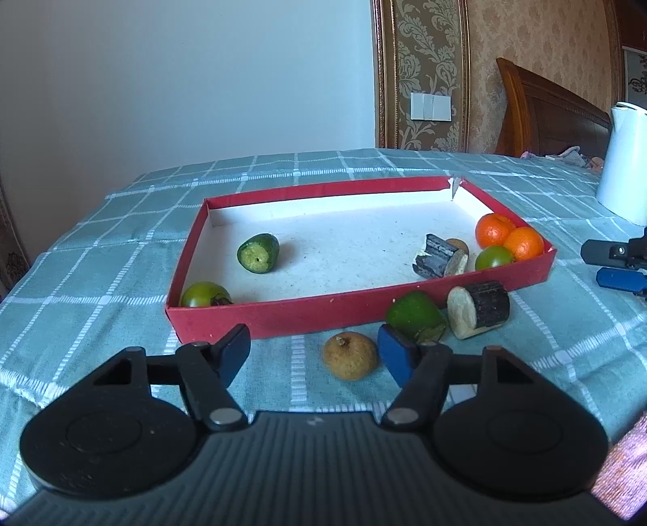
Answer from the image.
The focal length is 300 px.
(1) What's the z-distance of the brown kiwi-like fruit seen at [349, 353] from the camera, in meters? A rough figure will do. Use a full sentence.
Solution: The brown kiwi-like fruit seen at [349, 353] appears at a camera distance of 0.15 meters.
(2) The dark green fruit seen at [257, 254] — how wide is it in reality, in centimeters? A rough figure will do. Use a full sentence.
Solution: The true width of the dark green fruit seen at [257, 254] is 4 centimeters.
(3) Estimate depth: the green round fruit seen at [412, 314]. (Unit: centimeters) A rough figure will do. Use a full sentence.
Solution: From the lens, the green round fruit seen at [412, 314] is about 17 centimeters away.
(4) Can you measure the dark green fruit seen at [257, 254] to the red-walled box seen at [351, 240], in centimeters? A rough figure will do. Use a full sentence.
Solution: Measured point to point, the dark green fruit seen at [257, 254] and the red-walled box seen at [351, 240] are 10 centimeters apart.
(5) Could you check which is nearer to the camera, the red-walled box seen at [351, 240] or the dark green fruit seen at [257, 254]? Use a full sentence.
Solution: Comparing the red-walled box seen at [351, 240] and the dark green fruit seen at [257, 254], the smaller distance from the camera belongs to the dark green fruit.
